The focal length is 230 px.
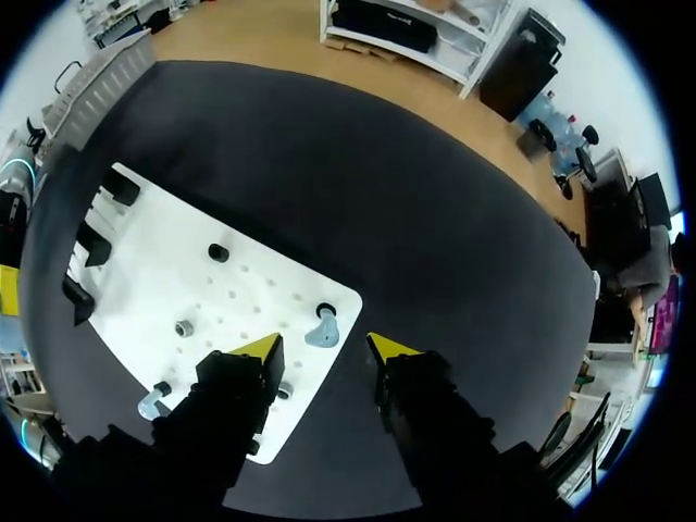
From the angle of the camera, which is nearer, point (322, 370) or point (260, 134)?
point (322, 370)

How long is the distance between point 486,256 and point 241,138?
9.12 inches

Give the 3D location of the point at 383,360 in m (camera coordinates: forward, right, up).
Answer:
(0.088, 0.021, -0.045)

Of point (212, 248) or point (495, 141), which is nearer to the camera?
point (212, 248)

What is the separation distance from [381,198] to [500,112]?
1.879 m

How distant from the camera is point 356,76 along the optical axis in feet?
3.718

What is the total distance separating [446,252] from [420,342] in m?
0.069

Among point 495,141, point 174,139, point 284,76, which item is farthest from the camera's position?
point 495,141

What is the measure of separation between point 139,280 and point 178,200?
0.074 meters

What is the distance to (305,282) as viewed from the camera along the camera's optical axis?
0.147 metres

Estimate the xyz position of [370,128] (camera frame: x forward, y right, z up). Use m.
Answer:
(0.179, 0.032, 0.110)

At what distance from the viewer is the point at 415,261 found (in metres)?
0.158

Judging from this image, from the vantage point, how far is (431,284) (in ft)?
0.512

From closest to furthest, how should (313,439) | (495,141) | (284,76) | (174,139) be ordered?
1. (313,439)
2. (174,139)
3. (284,76)
4. (495,141)

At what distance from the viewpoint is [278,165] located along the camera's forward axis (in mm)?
167

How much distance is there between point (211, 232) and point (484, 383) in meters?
0.253

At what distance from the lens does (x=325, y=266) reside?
0.506ft

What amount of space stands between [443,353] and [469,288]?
5.5 centimetres

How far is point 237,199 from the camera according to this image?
160 mm

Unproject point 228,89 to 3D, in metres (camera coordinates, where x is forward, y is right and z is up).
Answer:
(0.184, -0.113, 0.179)

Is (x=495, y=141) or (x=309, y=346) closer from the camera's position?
(x=309, y=346)

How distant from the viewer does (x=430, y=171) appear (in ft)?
0.571

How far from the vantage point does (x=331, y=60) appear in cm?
116.1
